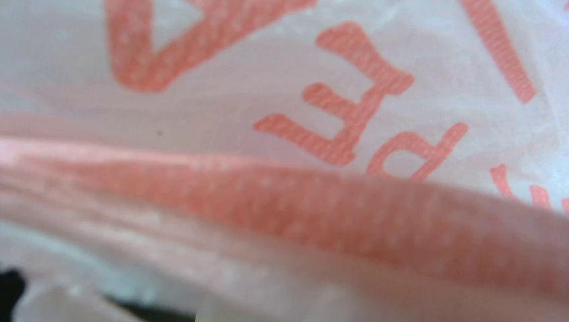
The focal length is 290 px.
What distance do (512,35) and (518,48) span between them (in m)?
0.01

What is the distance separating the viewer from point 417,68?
198mm

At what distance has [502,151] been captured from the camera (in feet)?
0.70

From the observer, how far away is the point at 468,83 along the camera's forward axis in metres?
0.21

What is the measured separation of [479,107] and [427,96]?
45 millimetres

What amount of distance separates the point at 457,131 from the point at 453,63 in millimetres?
48

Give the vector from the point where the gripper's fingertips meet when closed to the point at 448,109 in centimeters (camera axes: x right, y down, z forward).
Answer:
(11.5, -6.6, 5.8)

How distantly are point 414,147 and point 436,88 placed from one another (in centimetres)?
4.5

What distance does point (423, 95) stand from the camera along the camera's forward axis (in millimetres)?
201

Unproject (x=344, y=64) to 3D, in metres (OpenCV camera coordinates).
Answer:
(0.034, -0.063, 0.183)

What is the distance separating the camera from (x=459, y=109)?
0.21 metres

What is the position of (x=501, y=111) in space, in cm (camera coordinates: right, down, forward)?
(15.7, -4.0, 21.4)

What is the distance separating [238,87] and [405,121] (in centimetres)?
11.4

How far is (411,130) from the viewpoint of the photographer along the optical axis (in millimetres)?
199

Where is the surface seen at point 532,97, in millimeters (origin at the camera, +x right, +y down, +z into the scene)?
(183, -51, 217)

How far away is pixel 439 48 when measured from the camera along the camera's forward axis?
0.20 meters

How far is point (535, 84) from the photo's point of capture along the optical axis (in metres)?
0.22

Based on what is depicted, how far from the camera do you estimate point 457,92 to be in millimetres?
208

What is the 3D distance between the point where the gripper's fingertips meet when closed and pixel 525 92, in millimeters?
208
